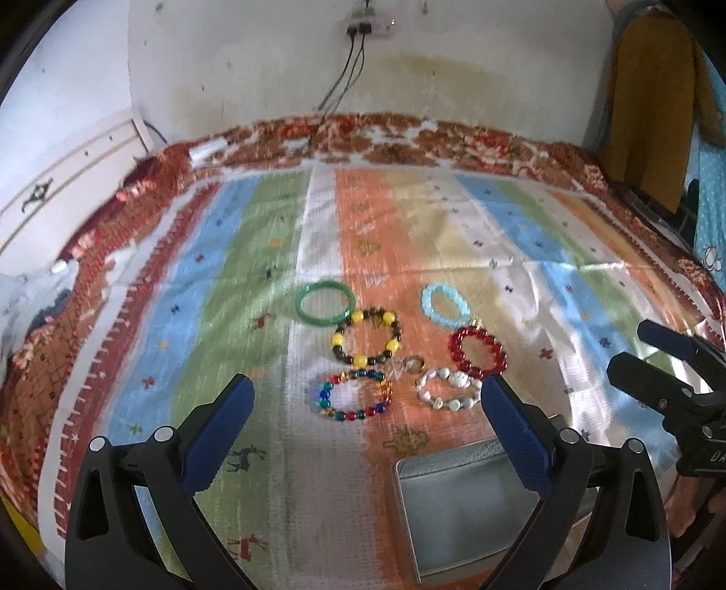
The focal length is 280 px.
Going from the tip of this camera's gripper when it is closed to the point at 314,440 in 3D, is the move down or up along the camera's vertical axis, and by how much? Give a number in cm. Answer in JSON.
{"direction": "down", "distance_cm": 8.7}

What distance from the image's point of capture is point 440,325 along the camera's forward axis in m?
0.322

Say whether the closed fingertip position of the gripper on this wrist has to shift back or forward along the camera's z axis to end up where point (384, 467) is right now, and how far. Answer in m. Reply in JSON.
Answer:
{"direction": "forward", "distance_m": 0.076}

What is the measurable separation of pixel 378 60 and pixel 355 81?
11.8cm

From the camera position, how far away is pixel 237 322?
0.306 m

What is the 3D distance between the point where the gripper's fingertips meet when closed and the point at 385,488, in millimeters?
137

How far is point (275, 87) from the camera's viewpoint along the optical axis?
756mm

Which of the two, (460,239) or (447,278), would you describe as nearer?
(447,278)

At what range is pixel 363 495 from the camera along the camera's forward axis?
18.6cm

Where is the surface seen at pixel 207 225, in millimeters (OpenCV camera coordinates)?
(-310, -143, 462)

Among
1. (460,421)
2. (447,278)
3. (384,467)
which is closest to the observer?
(384,467)

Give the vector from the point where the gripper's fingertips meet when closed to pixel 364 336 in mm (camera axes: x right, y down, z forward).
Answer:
(-4, 5, 176)

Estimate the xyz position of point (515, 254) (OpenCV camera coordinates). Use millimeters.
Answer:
(252, -78, 426)

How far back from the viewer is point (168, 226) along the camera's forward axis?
1.521 feet

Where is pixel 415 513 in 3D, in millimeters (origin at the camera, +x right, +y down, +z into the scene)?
(38, 173, 175)

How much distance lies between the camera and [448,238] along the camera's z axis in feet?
1.480

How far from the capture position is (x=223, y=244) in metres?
0.420

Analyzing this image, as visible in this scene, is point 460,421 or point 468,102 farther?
point 468,102

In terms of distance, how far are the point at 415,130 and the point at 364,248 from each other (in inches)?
27.19

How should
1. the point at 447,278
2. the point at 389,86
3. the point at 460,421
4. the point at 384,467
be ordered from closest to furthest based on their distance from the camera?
the point at 384,467 → the point at 460,421 → the point at 447,278 → the point at 389,86

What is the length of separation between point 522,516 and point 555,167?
1163 millimetres

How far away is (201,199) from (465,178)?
2.221ft

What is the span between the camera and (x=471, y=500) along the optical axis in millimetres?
179

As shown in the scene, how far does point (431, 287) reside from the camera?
36.6 cm

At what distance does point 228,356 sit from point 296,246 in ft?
0.691

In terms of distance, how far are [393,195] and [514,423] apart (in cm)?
54.5

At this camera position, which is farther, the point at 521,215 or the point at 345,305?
the point at 521,215
